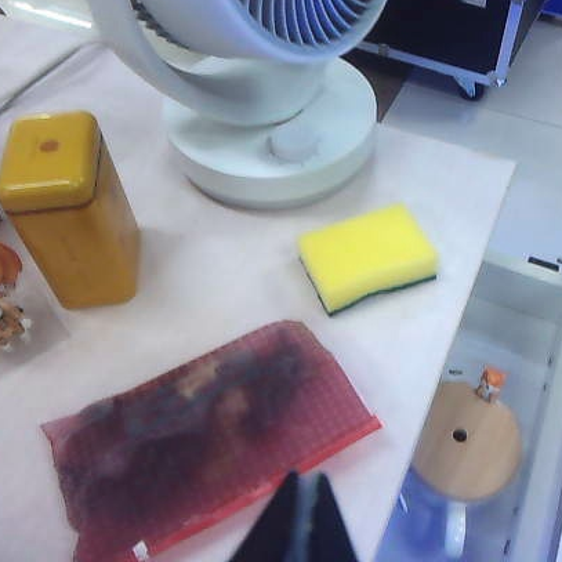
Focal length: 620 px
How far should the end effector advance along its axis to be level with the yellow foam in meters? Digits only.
0.376
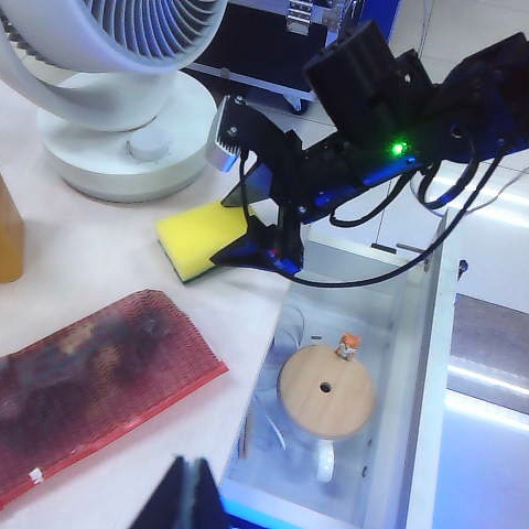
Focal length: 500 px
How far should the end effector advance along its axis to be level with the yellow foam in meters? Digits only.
0.392
